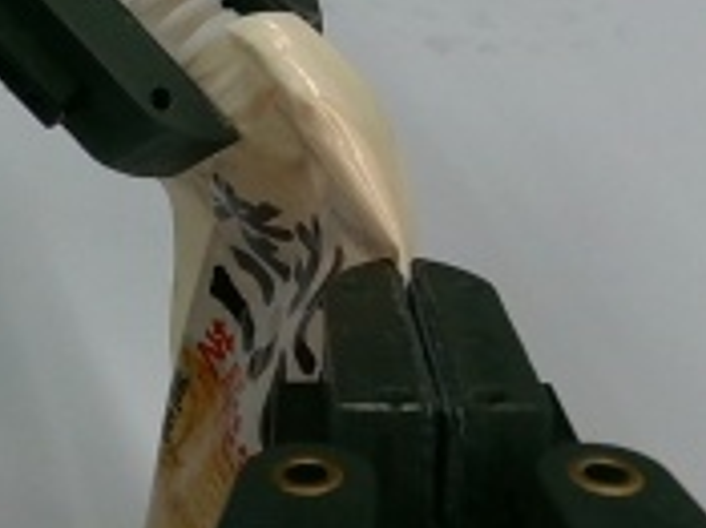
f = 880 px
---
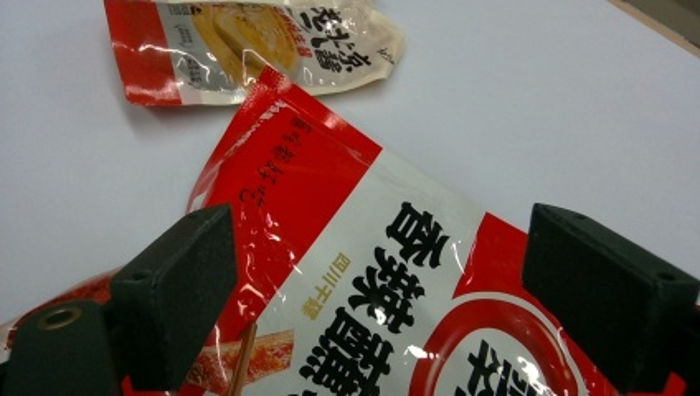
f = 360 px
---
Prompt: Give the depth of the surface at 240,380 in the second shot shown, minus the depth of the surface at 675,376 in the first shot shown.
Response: -19.8cm.

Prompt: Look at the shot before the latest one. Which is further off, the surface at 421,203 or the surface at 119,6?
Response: The surface at 421,203.

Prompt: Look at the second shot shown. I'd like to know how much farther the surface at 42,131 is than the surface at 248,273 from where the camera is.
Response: 3.5cm.

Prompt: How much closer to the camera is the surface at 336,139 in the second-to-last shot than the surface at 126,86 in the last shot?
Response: 5.5cm.

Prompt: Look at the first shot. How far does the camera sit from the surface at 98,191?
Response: 31.6cm.

